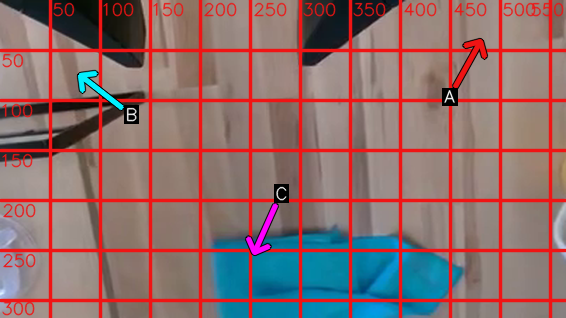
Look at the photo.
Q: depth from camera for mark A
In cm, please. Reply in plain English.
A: 40.6 centimetres, roughly.
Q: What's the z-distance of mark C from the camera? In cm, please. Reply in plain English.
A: The depth is 45.6 centimetres.
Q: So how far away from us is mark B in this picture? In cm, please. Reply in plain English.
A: Roughly 42.4 centimetres from the viewpoint.
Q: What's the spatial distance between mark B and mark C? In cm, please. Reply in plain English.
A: 24.0 centimetres
